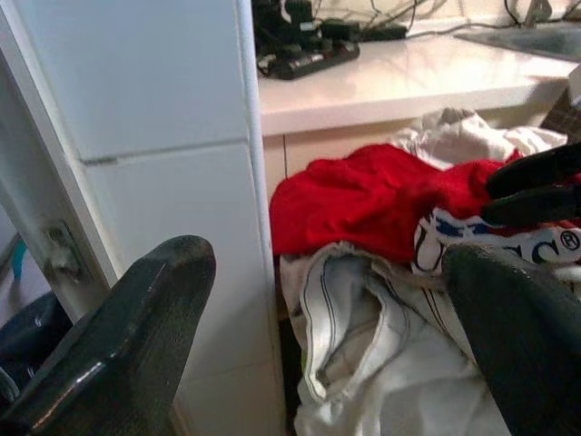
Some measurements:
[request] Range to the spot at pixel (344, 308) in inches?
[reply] around 13 inches
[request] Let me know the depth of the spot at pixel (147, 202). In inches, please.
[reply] around 10 inches
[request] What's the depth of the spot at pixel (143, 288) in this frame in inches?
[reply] around 3 inches
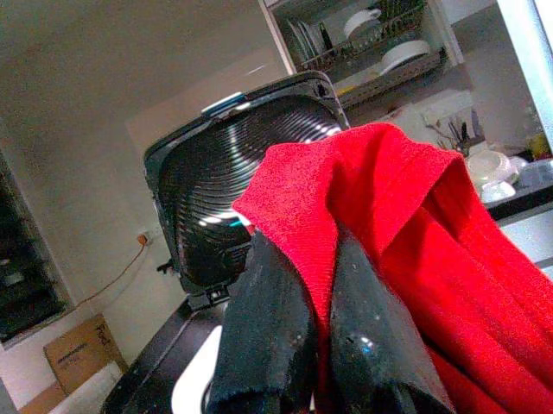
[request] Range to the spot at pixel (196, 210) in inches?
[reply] around 32 inches
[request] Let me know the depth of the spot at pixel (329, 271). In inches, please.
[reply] around 3 inches
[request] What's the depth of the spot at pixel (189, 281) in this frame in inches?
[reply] around 33 inches
